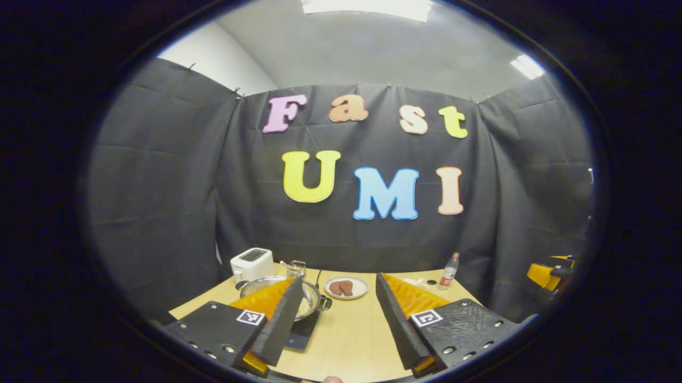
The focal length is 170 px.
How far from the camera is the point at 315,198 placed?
94.2 centimetres

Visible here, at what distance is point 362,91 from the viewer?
0.956 m

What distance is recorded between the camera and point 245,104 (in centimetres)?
97.9

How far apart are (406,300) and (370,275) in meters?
0.902

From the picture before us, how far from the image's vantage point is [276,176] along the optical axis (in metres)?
0.966

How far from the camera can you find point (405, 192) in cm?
91.3

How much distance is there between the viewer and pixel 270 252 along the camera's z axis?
77.4 cm

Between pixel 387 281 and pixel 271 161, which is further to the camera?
pixel 271 161

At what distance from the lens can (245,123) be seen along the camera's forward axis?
3.192 feet

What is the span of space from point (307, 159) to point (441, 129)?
2.956ft

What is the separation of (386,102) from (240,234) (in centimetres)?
138.4

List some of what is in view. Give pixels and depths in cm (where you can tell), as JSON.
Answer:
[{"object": "wooden table", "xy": [351, 335]}, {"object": "pot", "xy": [314, 298]}, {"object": "induction cooktop", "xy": [302, 332]}, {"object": "toaster", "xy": [251, 264], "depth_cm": 60.9}, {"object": "plate", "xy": [346, 287], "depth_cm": 70.4}]

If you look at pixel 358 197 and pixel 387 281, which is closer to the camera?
pixel 387 281

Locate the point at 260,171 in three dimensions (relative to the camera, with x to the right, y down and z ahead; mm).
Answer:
(-501, -166, 968)

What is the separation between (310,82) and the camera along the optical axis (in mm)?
1866

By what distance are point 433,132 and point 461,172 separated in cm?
33.9

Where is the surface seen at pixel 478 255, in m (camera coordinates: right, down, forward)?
(0.903, 0.447, 0.767)
